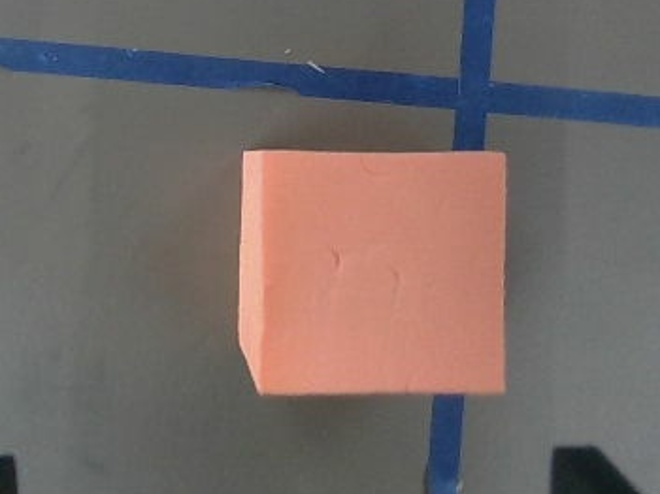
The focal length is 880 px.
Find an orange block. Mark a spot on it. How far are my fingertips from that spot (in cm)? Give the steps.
Where the fingertips would meet: pixel (278, 473), depth ≈ 16.0 cm
Orange block: pixel (370, 253), depth ≈ 21.0 cm
Forward = object depth - fingertip depth = 21.0 - 16.0 = 5.0 cm
Right of the fingertips ≈ 2.6 cm
Down from the fingertips ≈ -3.5 cm
Distance = √(forward² + right² + down²) = √(5.0² + 2.6² + (-3.5)²) = 6.6 cm
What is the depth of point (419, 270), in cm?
21.0
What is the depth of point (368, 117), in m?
0.270
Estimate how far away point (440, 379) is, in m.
0.210
